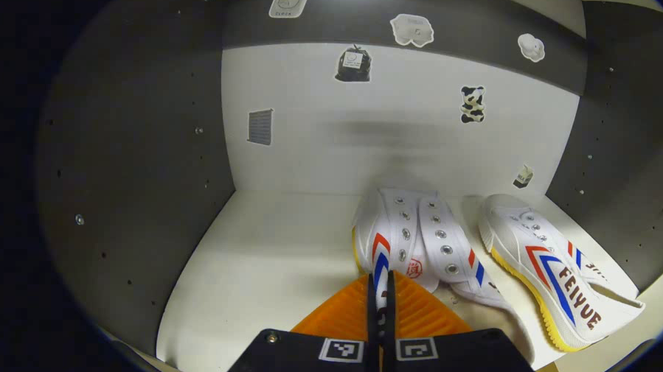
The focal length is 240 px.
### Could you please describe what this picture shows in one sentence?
A gripper with orange fingers and black-and-white markers reaches toward a pair of white sneakers with red and blue stripes, inside a box-like space with a white back panel, dark sides and a few stickers.

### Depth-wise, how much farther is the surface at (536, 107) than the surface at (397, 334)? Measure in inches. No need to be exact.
Approximately 5 inches.

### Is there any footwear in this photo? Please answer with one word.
Yes

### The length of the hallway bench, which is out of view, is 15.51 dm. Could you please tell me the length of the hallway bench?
The hallway bench is 15.51 dm long.

